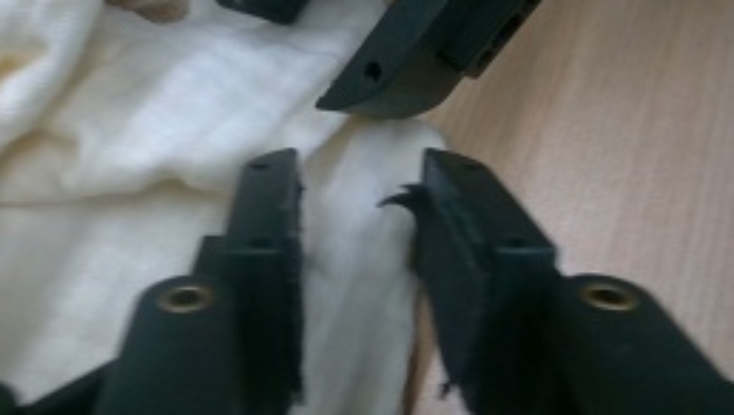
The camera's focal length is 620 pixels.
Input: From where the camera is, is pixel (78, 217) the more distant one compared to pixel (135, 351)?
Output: yes
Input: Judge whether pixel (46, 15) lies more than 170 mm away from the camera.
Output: no
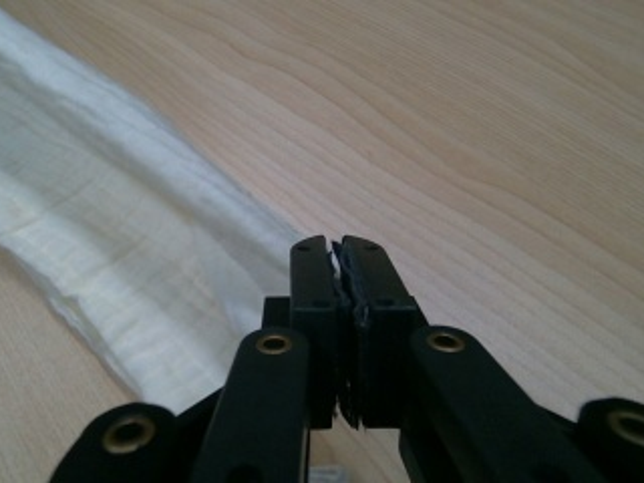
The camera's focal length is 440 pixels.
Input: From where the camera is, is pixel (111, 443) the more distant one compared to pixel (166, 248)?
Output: no
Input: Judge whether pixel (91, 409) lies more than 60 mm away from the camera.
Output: yes
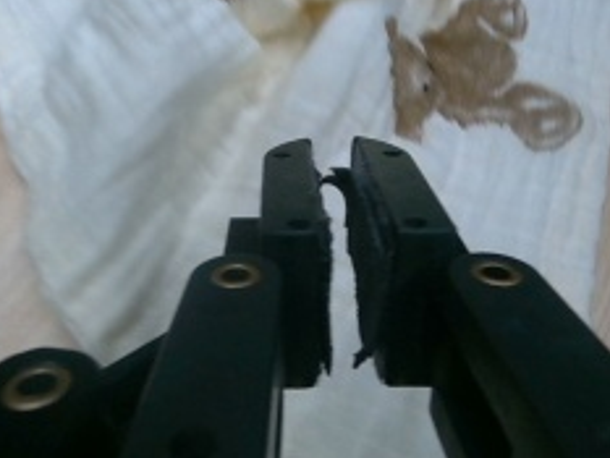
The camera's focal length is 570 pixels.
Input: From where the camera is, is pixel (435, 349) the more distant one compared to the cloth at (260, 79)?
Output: no
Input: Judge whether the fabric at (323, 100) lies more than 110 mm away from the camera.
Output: yes
